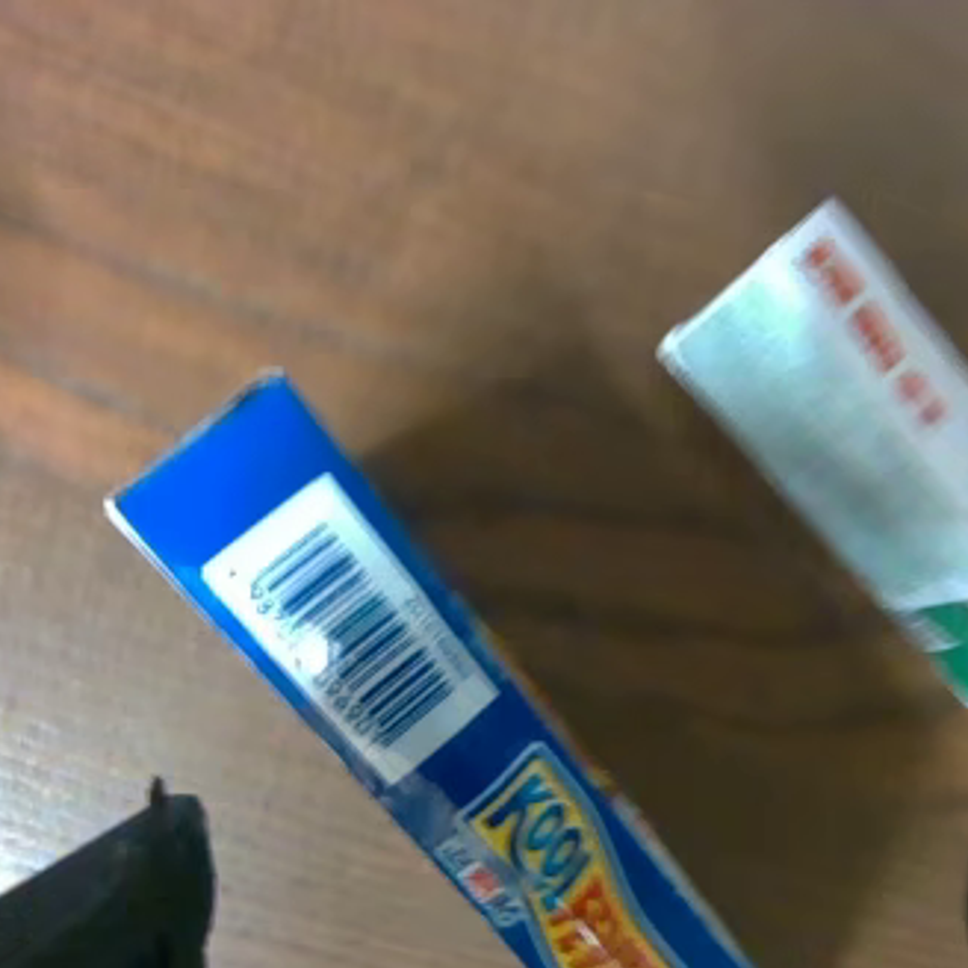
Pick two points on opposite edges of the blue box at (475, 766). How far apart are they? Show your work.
Real size: about 2.2 cm
Endpoints: (401, 827), (545, 710)
Size in pixels = sqrt((545 - 401)^2 + (827 - 710)^2) = 186 px
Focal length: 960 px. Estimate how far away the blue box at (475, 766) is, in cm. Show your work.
Distance = focal length * real size / size in pixels = 960 * 2.2 / 186 = 11.4 cm
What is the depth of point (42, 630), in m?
0.200
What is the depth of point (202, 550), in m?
0.113
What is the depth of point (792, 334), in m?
0.195
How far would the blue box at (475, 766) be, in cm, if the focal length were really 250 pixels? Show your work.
Distance = focal length * real size / size in pixels = 250 * 2.2 / 186 = 3.0 cm
